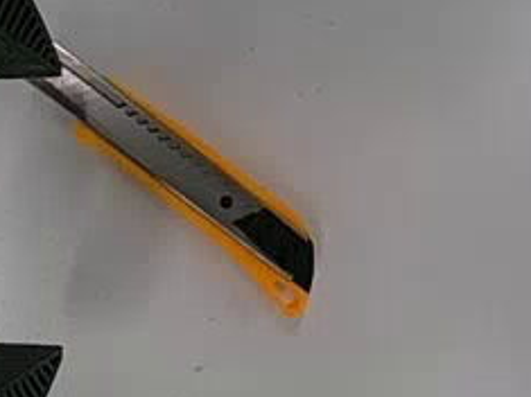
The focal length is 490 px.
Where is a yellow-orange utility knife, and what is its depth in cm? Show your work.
Pixel: (258, 228)
Endpoints: (163, 198), (207, 146)
Apparent size = sqrt((207 - 163)**2 + (198 - 146)**2) = 68 px
True size ~ 2.8 cm
Distance = focal length * true size / apparent size = 490 * 2.8 / 68 = 20.2 cm
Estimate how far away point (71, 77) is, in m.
0.200
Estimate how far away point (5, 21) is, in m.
0.144
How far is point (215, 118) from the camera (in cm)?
21.7
